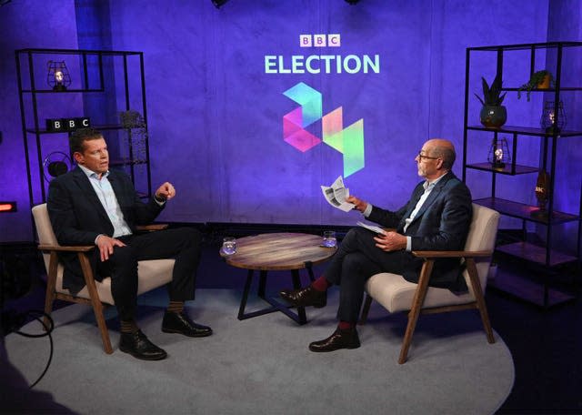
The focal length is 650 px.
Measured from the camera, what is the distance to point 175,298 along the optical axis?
13.4ft

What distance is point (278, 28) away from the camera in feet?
20.3

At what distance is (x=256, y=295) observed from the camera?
4762 mm

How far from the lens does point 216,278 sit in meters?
5.20

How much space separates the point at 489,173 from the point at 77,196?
12.6 feet

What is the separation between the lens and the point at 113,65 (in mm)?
6422

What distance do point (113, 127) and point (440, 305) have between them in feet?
10.6

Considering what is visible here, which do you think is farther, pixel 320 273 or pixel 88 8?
pixel 88 8

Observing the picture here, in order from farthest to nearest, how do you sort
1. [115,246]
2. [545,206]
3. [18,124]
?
[18,124] > [545,206] > [115,246]

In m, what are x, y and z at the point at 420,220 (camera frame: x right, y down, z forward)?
(0.76, 0.08, 3.82)

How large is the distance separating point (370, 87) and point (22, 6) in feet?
10.5

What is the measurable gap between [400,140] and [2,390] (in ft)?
13.9

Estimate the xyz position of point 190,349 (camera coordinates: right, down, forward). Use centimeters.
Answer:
(-59, 84, 384)

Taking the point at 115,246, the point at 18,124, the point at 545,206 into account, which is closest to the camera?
the point at 115,246

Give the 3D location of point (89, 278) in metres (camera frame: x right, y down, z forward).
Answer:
(-1.15, 0.41, 3.72)

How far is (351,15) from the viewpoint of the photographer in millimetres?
6070

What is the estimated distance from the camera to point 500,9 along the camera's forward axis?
5.82 meters

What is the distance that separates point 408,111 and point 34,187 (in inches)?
139

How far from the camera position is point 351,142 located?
6328 millimetres

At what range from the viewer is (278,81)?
6320 millimetres

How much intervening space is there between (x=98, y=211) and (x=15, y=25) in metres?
2.61

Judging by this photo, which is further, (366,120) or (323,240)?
(366,120)
